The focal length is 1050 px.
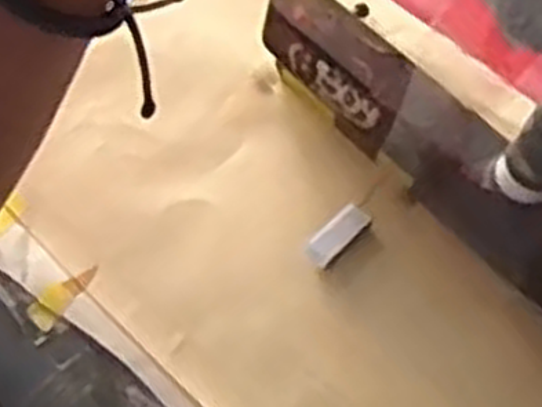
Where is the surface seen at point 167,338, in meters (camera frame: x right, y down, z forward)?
(-0.043, 0.056, 0.436)

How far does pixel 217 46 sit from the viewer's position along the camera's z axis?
0.491 metres

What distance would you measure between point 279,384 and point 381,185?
100 millimetres

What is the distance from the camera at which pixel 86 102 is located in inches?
18.46

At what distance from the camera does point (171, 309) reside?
0.441 metres

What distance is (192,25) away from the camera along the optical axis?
491 millimetres

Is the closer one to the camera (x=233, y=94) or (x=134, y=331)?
(x=134, y=331)

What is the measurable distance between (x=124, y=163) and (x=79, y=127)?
0.026 metres

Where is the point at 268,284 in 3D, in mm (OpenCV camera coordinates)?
(-1, 34, 446)

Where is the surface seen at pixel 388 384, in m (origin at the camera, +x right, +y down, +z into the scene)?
(0.046, 0.072, 0.431)

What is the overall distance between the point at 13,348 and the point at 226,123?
5.40 inches

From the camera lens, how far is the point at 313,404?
0.427 meters

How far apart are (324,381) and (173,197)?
4.02 inches

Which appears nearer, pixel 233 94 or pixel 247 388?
pixel 247 388

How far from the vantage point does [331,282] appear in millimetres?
446

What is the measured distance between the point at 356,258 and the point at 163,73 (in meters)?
0.120

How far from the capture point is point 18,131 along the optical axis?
0.319 meters

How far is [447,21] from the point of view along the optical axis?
1.671 feet

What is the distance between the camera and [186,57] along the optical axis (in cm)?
48.2

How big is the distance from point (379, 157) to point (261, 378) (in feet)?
0.368
